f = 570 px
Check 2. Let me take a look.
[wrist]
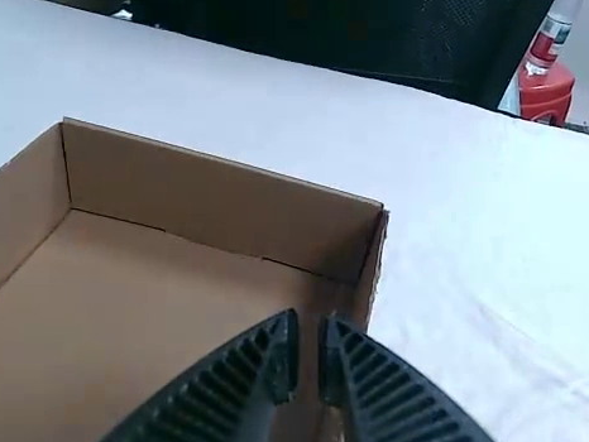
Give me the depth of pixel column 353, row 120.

About 0.454 metres.

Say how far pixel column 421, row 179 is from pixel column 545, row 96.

About 0.962 metres.

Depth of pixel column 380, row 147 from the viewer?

About 0.431 metres.

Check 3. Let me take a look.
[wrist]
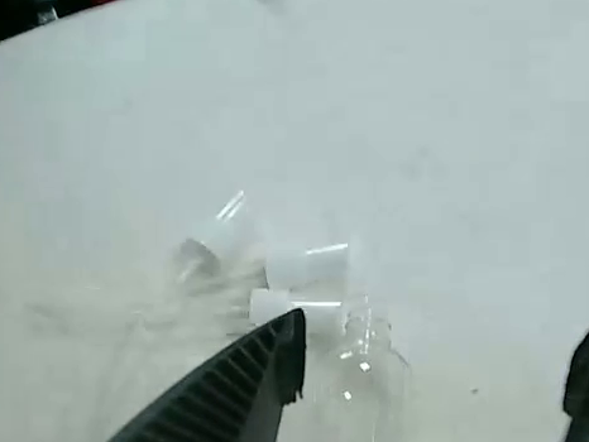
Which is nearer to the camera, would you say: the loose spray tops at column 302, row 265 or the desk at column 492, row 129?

The loose spray tops.

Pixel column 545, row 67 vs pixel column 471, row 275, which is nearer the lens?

Pixel column 471, row 275.

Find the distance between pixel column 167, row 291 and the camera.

About 0.290 metres.

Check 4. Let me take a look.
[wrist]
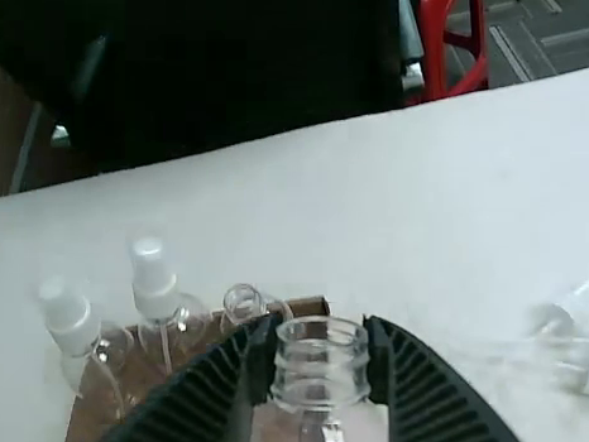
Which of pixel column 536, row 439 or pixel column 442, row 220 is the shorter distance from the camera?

Pixel column 536, row 439.

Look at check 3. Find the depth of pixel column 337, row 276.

About 0.288 metres.

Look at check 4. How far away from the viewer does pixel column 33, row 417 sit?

About 0.413 metres.

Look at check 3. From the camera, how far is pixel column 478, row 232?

About 0.299 metres.

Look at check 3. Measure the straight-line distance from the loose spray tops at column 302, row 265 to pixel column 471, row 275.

About 0.086 metres.

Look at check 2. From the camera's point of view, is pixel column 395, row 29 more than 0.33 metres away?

Yes.

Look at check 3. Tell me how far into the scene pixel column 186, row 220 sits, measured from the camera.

About 0.314 metres.

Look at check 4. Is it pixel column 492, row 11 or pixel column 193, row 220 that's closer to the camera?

Pixel column 193, row 220.

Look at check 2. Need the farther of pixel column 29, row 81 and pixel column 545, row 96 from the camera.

Pixel column 545, row 96.

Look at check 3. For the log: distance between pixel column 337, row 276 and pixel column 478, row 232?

About 0.080 metres.

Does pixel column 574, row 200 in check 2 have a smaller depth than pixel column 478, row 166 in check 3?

No.

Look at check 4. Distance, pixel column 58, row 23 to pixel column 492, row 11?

About 1.608 metres.

